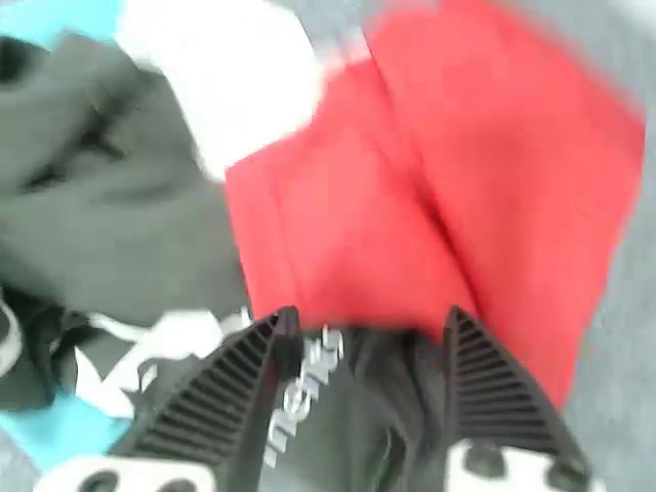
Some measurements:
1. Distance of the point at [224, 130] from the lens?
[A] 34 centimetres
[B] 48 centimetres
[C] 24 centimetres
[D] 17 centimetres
C
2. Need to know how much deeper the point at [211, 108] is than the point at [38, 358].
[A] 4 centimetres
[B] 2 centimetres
A
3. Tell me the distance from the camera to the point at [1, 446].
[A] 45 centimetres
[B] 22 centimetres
B
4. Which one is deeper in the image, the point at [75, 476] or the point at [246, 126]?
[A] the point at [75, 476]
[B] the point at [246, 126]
B
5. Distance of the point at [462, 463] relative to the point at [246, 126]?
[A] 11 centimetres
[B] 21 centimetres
B
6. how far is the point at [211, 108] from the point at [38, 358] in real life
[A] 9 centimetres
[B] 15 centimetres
B
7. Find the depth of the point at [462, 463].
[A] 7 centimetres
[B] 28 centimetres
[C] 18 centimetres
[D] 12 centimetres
A
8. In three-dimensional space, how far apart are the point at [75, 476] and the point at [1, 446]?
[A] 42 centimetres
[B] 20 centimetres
B
